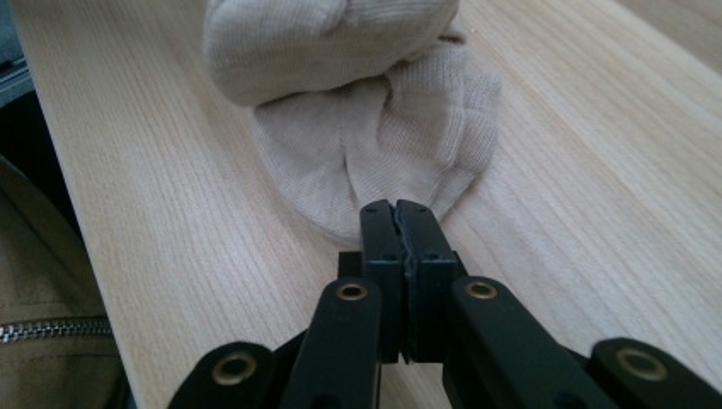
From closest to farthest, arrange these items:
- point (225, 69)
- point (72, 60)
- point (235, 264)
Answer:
point (225, 69), point (235, 264), point (72, 60)

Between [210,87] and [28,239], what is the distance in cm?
12.0

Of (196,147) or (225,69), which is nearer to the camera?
(225,69)

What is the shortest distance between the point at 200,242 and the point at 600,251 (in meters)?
0.123

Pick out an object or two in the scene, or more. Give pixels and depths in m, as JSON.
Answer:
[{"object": "sock", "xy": [383, 145], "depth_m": 0.109}]

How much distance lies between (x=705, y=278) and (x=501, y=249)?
0.178 ft

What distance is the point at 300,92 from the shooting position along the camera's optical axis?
11.6 centimetres

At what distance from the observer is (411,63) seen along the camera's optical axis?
0.106 m

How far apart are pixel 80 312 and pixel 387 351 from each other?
0.551 feet

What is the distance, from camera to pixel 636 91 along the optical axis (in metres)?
0.125

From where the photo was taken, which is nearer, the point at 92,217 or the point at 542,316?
the point at 542,316

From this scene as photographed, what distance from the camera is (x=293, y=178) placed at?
11.2 cm

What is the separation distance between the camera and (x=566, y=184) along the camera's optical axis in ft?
0.377

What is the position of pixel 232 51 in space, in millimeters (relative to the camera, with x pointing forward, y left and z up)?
(98, 34, 40)

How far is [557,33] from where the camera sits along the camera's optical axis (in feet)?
0.448

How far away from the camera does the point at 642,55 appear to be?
0.129m

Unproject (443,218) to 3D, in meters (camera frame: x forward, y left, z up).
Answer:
(0.110, -0.025, -0.004)

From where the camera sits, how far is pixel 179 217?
0.410 feet
